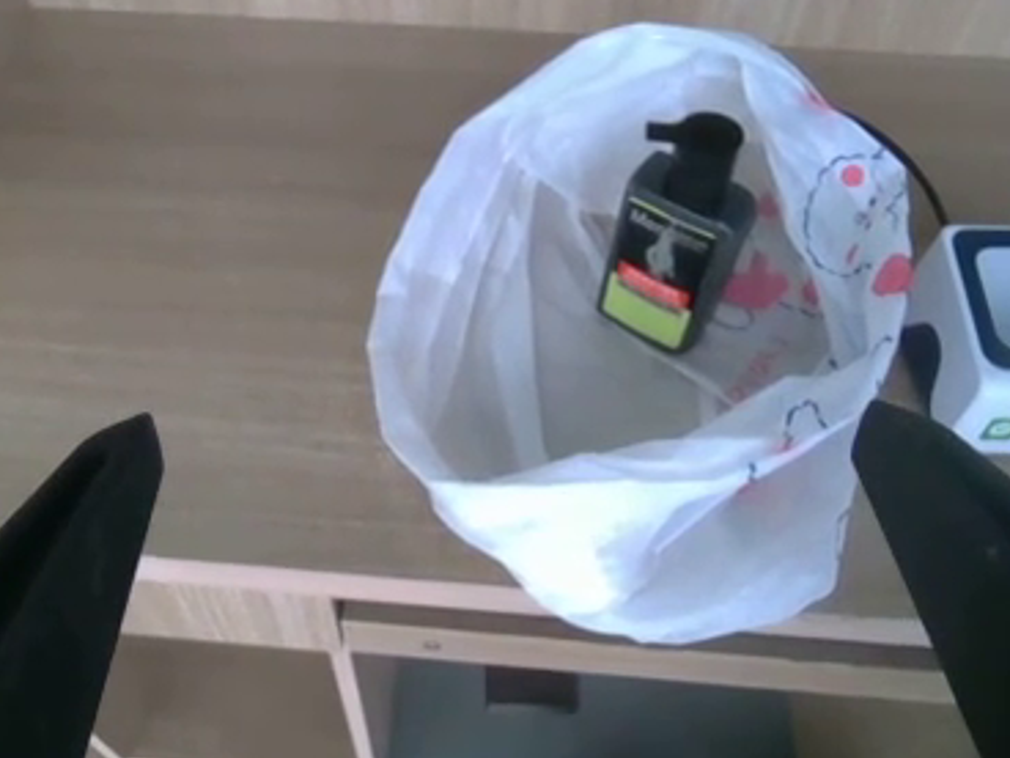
Question: To centre the pump bottle at x=668, y=229, which direction would be productive to pan, right or left?
Answer: Right.

Question: If you faced the camera, which of your ears, left or right, would be nearer to the pump bottle at x=668, y=229?
Answer: Left.

